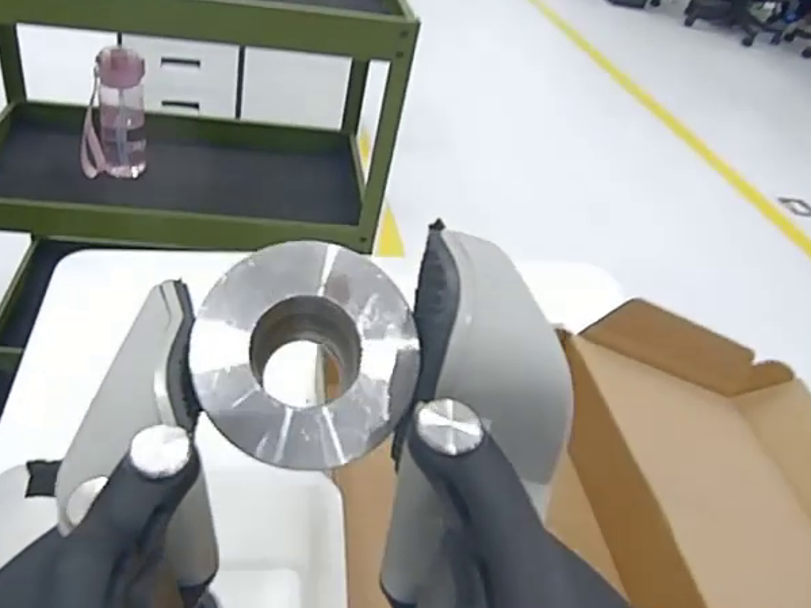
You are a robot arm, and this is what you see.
- Suppose both were swapped for identical balls at the same spots. Which ball would appear tinier, the metal bushing at (322, 294) or the green cart at (225, 184)? Answer in JSON.
- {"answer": "the green cart"}
- Splitting the picture with one vertical line so the pink bottle at (111, 145) and the metal bushing at (322, 294) land on different sides, which side gets the pink bottle at (111, 145): left or right? Answer in JSON.
- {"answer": "left"}
- Suppose the image is a map with north at the bottom. Is the green cart at (225, 184) north of the metal bushing at (322, 294)? Answer in JSON.
- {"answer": "no"}
- Would pushing the pink bottle at (111, 145) toward the metal bushing at (322, 294) send it rightward in this image? Answer in JSON.
- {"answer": "yes"}
- From which side should air be blown at the green cart at (225, 184) to move it away from the photo's middle, right or left? Answer in JSON.
- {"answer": "right"}
